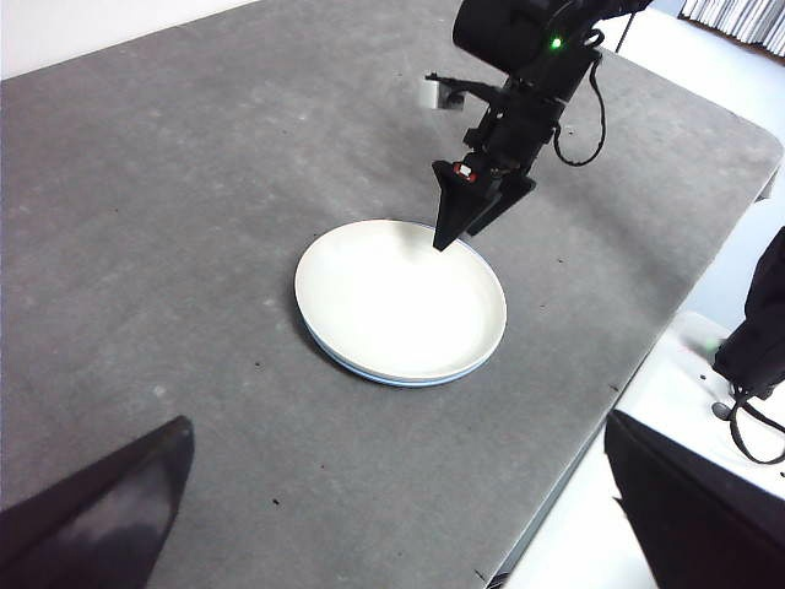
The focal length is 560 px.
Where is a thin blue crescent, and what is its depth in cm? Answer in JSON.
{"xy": [369, 372], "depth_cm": 48.6}
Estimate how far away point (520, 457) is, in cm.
47.1
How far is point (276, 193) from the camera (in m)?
0.632
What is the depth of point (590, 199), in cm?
70.7
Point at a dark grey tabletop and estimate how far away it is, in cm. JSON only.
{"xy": [161, 209], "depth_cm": 58.9}
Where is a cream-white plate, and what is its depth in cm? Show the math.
Pixel: (399, 301)
Opposite edges: (296, 291), (506, 314)
Size in pixels = sqrt((506 - 296)^2 + (314 - 291)^2) = 211 px
Physical size: about 20.0 cm
Depth = focal length * physical size / size in pixels = 560 * 20.0 / 211 = 53.1 cm
